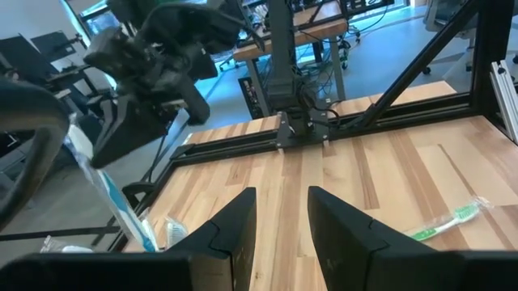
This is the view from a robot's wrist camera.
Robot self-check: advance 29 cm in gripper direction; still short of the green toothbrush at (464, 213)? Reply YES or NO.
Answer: NO
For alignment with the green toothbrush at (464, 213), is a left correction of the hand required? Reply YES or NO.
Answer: NO
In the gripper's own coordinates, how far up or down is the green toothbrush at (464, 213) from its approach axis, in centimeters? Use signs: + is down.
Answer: +15.3
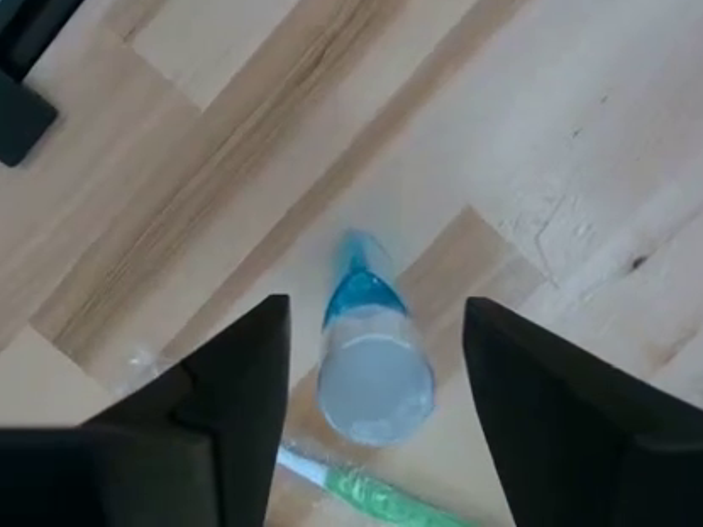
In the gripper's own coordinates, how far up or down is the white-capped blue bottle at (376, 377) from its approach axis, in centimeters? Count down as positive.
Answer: +0.6
